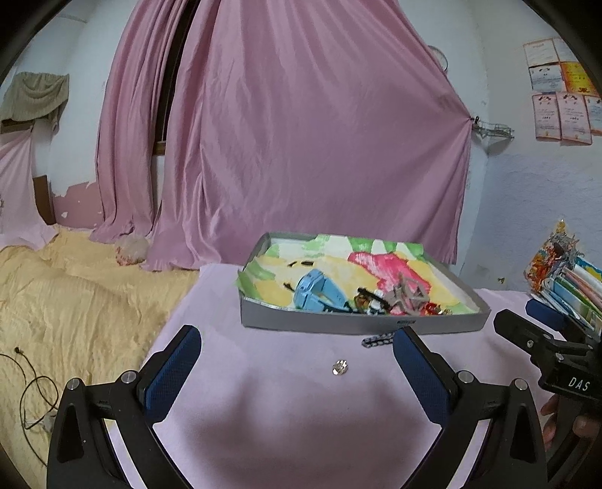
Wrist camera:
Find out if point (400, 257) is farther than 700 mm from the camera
No

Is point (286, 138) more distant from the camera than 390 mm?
Yes

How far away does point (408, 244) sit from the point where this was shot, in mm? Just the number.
466

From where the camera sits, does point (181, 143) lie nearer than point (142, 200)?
Yes

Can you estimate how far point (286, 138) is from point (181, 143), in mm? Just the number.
485

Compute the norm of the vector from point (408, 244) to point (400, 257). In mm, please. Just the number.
45

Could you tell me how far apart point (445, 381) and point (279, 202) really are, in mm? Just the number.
992

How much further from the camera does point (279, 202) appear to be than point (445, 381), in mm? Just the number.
934

